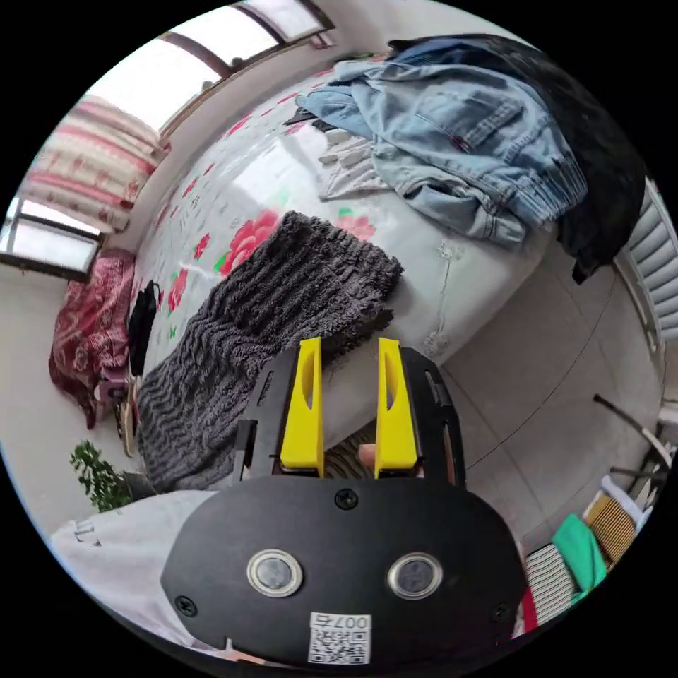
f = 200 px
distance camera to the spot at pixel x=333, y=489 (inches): 1.8
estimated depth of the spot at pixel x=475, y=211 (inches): 6.7
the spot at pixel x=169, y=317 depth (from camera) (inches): 20.3
